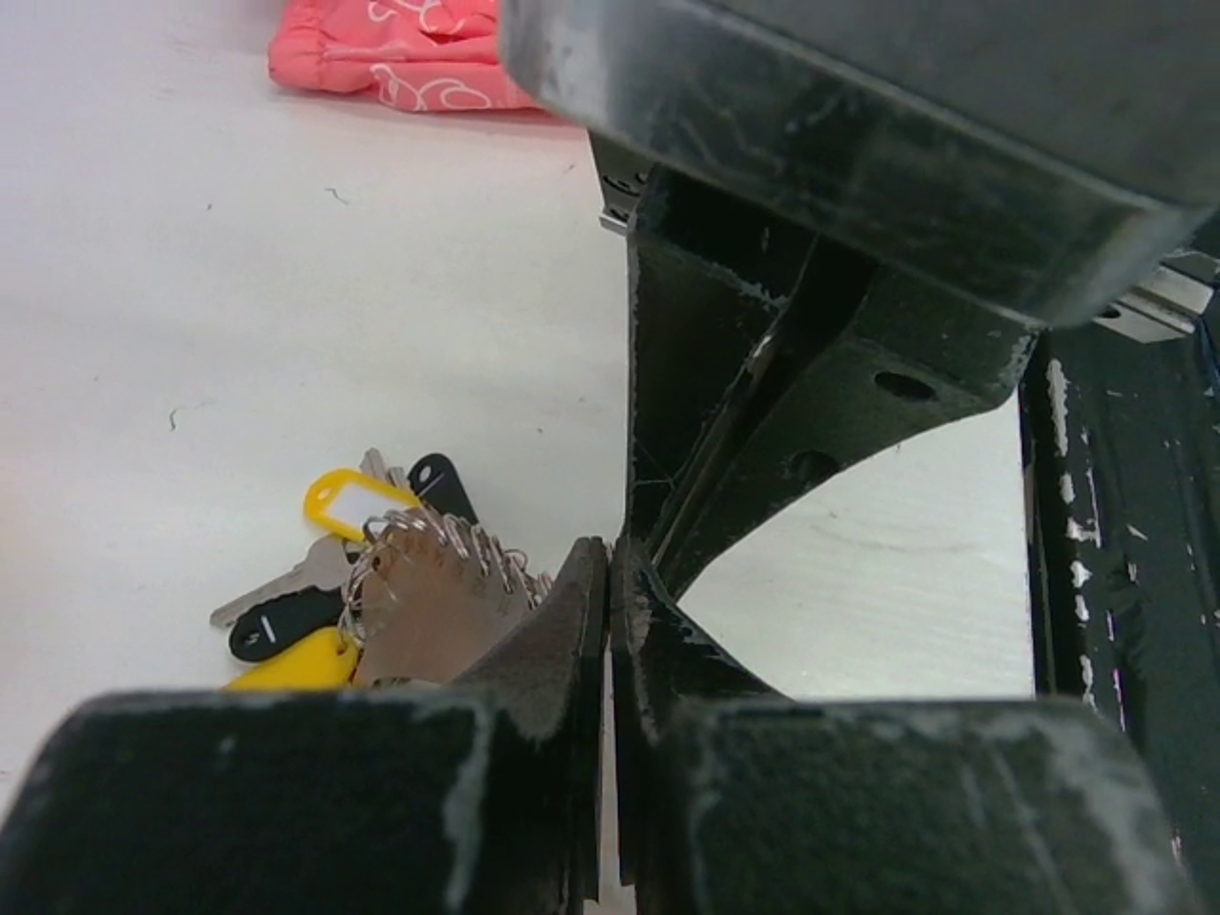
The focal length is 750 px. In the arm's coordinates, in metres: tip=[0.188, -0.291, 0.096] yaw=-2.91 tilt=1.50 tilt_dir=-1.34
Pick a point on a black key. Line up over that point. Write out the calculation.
Black key: pixel (277, 624)
Spot straight below the gripper: (609, 551)
Offset right in the image ≈ -0.103 m
Offset up in the image ≈ 0.017 m, after correcting for the viewing angle (in raw pixels, the point is below the landing spot)
Image right, in the arm's axes = (cos(yaw), sin(yaw)) = (cos(-2.91), sin(-2.91)) = (-0.973, -0.230)
Image up, in the arm's axes = (-sin(yaw), cos(yaw)) = (0.230, -0.973)
Move = offset right × image right + offset up × image up = -0.103 × (-0.973, -0.230) + 0.017 × (0.230, -0.973) = (0.104, 0.007) m
New position = tip + move = (0.188, -0.291) + (0.104, 0.007) = (0.292, -0.284) m
Length of the move = √(0.104² + 0.007²) = 0.104 m
Lined up before the move (within 0.02 m)? 0.104 ≥ 0.02, so no
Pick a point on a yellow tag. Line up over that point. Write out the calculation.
Yellow tag: pixel (345, 496)
Spot straight below the gripper: (609, 551)
Offset right in the image ≈ -0.093 m
Offset up in the image ≈ 0.064 m
Image right, in the arm's axes = (cos(yaw), sin(yaw)) = (cos(-2.91), sin(-2.91)) = (-0.973, -0.230)
Image up, in the arm's axes = (-sin(yaw), cos(yaw)) = (0.230, -0.973)
Move = offset right × image right + offset up × image up = -0.093 × (-0.973, -0.230) + 0.064 × (0.230, -0.973) = (0.105, -0.041) m
New position = tip + move = (0.188, -0.291) + (0.105, -0.041) = (0.293, -0.332) m
Length of the move = √(0.105² + (-0.041)²) = 0.113 m
Lined up before the move (within 0.02 m)? 0.113 ≥ 0.02, so no
